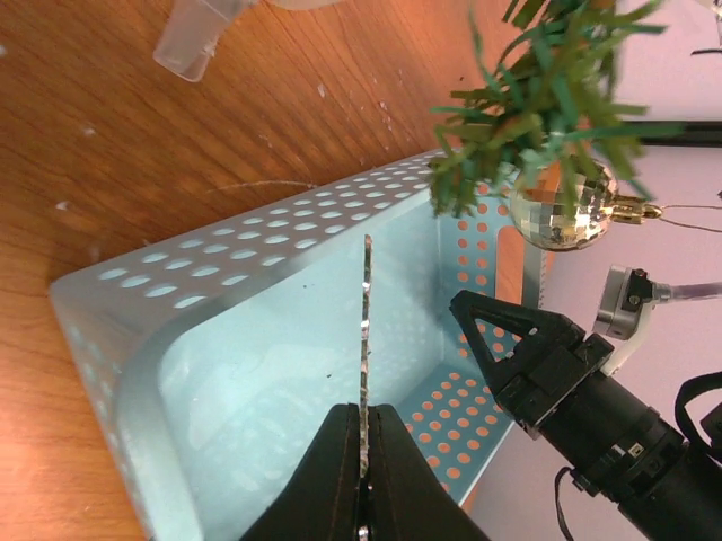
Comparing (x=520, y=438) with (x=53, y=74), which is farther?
(x=520, y=438)

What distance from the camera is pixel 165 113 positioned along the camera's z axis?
170 mm

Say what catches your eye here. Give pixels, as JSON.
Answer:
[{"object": "hanging mirror ball", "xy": [557, 207]}]

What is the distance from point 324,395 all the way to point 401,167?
0.151 m

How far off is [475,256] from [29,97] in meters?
0.293

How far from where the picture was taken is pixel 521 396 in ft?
0.824

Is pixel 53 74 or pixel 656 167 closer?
pixel 53 74

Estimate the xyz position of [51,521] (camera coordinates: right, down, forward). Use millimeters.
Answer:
(-116, 95, 166)

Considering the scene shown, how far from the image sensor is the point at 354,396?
31.4cm

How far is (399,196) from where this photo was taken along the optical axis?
0.193 m

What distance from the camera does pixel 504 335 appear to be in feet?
1.107

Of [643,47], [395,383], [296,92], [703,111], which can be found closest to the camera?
[296,92]

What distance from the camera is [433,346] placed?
1.293 ft

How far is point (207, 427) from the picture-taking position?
21.6 centimetres

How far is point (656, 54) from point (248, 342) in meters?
0.707

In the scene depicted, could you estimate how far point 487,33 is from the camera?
368mm

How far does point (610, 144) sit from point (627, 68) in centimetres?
74.3

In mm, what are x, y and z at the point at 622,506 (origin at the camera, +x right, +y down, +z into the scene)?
(146, 130, 241)
